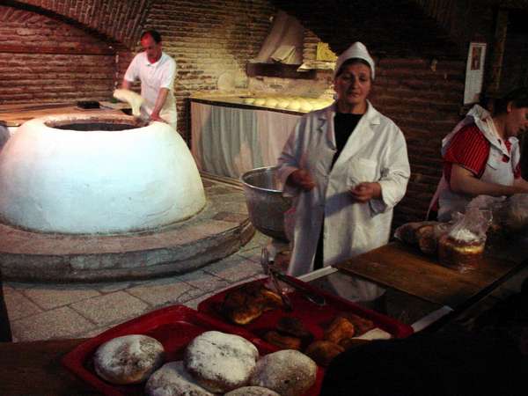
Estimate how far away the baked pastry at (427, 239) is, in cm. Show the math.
Edges: (425, 224), (428, 254)
Actual size ≈ 14.3 cm
Size in the image = √((428 − 425)² + (254 − 224)²) = 30 px
Focal length ≈ 540 px
Distance = focal length × actual size ÷ size in the image = 540 × 14.3 ÷ 30 = 257.4 cm
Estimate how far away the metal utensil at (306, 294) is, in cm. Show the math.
Edges: (268, 270), (325, 304)
Actual size ≈ 24.5 cm
Size in the image = √((325 − 268)² + (304 − 270)²) = 66 px
Distance = focal length × actual size ÷ size in the image = 540 × 24.5 ÷ 66 = 200.5 cm
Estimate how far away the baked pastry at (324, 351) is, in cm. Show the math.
Edges: (317, 364), (339, 344)
Actual size ≈ 8.6 cm
Size in the image = √((339 − 317)² + (364 − 344)²) = 30 px
Distance = focal length × actual size ÷ size in the image = 540 × 8.6 ÷ 30 = 154.8 cm
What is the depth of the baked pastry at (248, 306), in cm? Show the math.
Edges: (224, 316), (274, 291)
Actual size ≈ 19.2 cm
Size in the image = √((274 − 224)² + (316 − 291)²) = 56 px
Distance = focal length × actual size ÷ size in the image = 540 × 19.2 ÷ 56 = 185.1 cm
